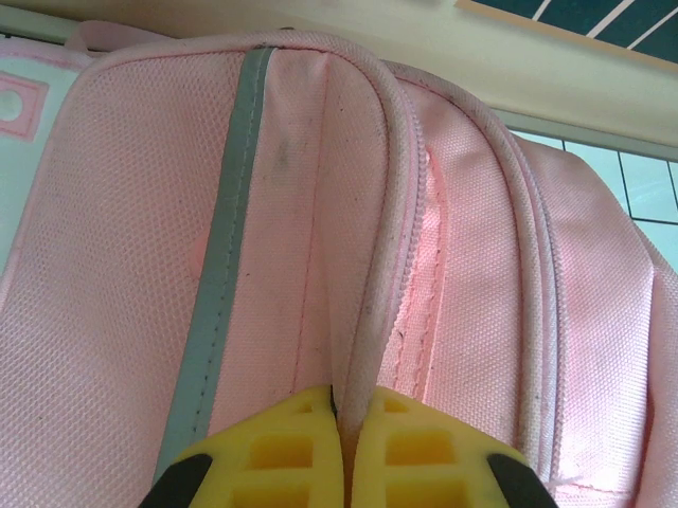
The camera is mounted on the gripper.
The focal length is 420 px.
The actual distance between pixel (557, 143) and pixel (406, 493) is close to 57.8 cm.
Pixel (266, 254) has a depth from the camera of 11.1 cm.
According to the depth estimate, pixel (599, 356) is 12.1 cm from the camera.
